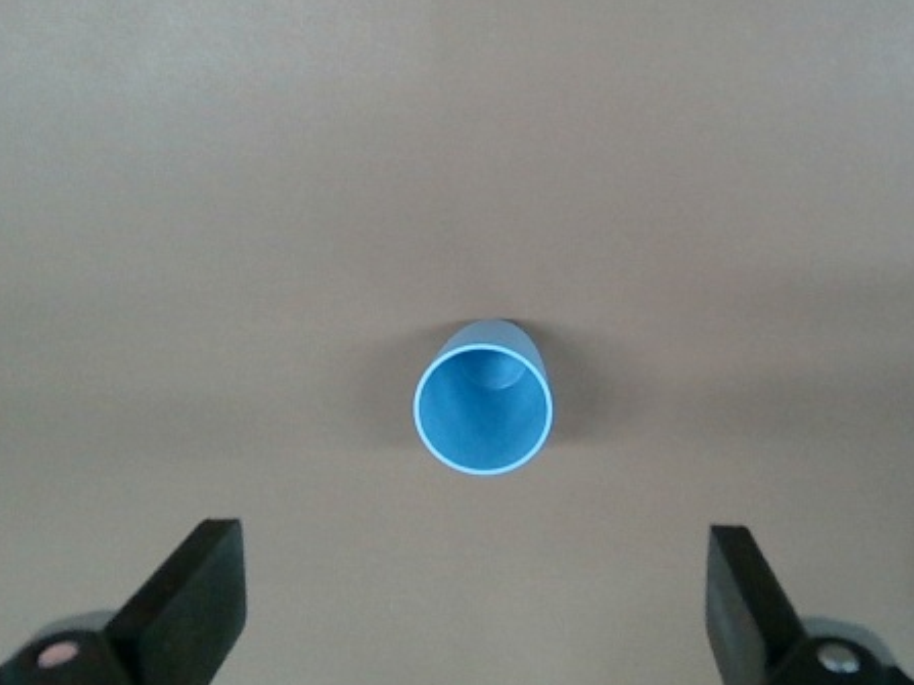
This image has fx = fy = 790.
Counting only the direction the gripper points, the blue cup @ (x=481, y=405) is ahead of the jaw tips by 356 mm.
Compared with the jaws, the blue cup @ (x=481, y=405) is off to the left.
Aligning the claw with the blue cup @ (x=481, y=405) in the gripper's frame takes 21 mm left and 81 mm down.
